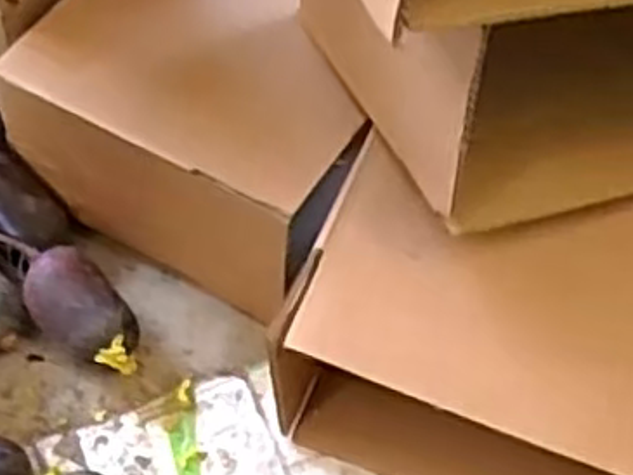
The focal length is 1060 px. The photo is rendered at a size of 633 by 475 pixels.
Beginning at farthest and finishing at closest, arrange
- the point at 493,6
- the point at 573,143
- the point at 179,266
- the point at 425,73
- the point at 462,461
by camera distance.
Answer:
the point at 179,266
the point at 462,461
the point at 573,143
the point at 425,73
the point at 493,6

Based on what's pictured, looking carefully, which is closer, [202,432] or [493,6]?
[493,6]

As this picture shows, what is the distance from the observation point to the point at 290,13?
0.796 metres

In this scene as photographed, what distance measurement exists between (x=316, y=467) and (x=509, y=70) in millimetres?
296

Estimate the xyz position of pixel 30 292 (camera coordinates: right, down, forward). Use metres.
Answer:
(-0.211, 0.040, 0.765)

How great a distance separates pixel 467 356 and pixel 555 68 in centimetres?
18.2

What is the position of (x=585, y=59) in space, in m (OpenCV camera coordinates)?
(0.162, -0.107, 0.660)

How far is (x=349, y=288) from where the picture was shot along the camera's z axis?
0.663 meters

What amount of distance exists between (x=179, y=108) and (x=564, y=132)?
25.4cm

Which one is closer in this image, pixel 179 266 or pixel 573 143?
pixel 573 143

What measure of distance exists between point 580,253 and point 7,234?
1.361ft

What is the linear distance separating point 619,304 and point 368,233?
0.521ft

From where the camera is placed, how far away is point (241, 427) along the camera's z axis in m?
0.746

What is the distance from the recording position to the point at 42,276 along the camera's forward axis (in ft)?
2.487

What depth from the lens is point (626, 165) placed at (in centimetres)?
68.2

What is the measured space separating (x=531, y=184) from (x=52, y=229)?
1.187 feet

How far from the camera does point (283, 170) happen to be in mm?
708

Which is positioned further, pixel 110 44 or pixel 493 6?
pixel 110 44

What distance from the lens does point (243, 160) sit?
0.709m

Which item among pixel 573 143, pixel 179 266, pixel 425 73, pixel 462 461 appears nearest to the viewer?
pixel 425 73

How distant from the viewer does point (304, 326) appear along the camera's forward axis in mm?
645

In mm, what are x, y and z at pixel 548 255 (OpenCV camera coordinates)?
(145, 12, 682)

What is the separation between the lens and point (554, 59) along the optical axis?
65.2cm
